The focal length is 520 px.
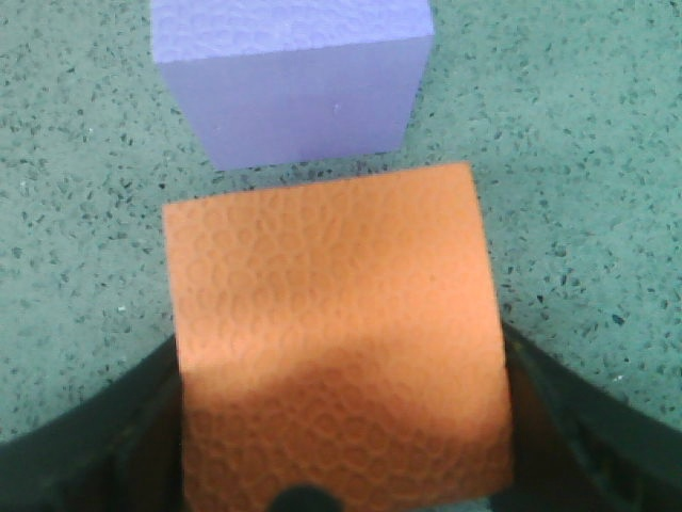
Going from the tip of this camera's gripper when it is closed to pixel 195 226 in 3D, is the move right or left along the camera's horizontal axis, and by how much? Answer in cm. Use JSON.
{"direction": "left", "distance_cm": 2.4}

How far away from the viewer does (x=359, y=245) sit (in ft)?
0.292

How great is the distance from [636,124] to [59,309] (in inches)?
6.89

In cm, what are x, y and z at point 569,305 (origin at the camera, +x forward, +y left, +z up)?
(14.6, -6.3, -2.0)

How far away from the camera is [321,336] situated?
0.281ft

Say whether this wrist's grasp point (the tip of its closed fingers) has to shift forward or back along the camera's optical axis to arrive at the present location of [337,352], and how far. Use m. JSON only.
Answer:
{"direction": "back", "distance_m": 0.031}

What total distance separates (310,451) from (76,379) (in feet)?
0.283

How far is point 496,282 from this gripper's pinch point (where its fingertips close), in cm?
5.7

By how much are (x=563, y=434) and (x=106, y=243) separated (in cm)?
12.6

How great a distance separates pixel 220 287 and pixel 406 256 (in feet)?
0.103

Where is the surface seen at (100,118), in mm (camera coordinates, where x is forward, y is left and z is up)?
(159, 72, 35)

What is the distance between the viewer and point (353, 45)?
0.102 meters

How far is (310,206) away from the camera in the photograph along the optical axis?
90 millimetres

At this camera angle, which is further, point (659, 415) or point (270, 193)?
point (659, 415)

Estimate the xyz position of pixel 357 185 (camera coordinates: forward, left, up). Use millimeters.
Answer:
(91, -3, 9)

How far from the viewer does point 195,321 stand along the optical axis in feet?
0.281

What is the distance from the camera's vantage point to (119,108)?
0.524 feet

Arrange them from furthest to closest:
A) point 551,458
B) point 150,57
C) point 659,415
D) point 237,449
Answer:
1. point 150,57
2. point 659,415
3. point 237,449
4. point 551,458

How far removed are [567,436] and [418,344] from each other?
26 mm

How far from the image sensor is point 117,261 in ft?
0.484

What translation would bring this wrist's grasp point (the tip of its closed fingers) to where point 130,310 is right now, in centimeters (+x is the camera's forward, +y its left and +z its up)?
(2.8, 5.7, 1.2)

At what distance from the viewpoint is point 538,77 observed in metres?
0.164

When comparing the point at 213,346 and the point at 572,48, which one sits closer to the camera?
the point at 213,346

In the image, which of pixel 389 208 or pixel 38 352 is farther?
pixel 38 352

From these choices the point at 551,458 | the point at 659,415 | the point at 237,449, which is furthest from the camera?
the point at 659,415

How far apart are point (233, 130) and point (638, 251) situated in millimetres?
117

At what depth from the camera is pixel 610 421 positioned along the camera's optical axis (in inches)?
2.81
